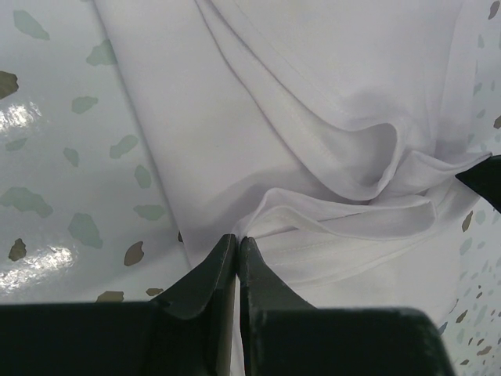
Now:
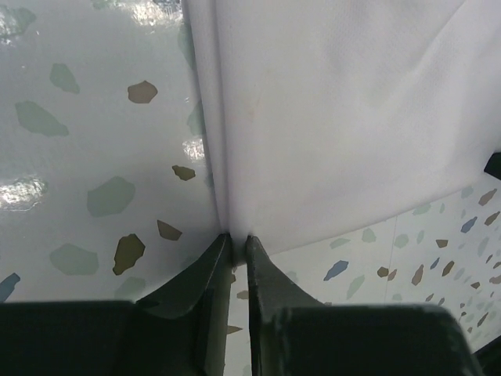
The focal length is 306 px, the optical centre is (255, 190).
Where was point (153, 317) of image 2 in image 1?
on the gripper
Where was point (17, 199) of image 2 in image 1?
out of view
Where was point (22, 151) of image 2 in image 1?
out of view
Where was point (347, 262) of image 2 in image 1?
out of view
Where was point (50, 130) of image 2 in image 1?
out of view
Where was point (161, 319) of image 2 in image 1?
on the gripper
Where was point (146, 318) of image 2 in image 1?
on the gripper
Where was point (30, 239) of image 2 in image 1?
out of view
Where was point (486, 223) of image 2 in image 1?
[457, 321]
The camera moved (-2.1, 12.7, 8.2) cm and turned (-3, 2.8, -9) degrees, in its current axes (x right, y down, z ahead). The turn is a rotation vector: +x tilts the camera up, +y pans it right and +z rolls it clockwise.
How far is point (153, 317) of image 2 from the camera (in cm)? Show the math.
In image 1: it moves with the camera, so can't triangulate
Estimated depth ≈ 3.5 cm
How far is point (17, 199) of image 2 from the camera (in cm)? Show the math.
In image 1: out of view, so can't triangulate
Estimated depth ≈ 10.7 cm
